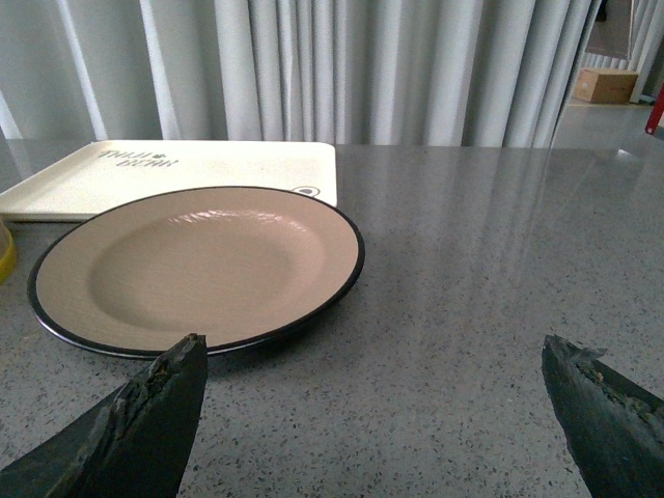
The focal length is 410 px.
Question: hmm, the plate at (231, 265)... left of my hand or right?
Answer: Hmm, left.

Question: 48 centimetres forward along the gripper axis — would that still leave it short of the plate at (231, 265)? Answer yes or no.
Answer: No.

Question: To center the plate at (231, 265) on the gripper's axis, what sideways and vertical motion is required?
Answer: It's 9.1 centimetres to the left and 10.7 centimetres down.

